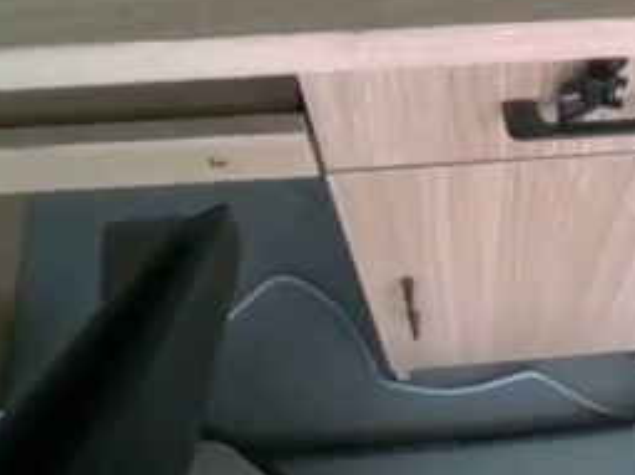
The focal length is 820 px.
Depth check: which is nearer the camera, the spot at (603, 80) or the spot at (6, 222)?
The spot at (603, 80) is nearer the lens.
Checking: how far is the spot at (205, 138) from the spot at (290, 138)?
approx 46 mm
Depth of the spot at (205, 138) from the viewer?
I'd say 475 mm.
Depth reading at the spot at (6, 292)?
Depth: 1083 mm.
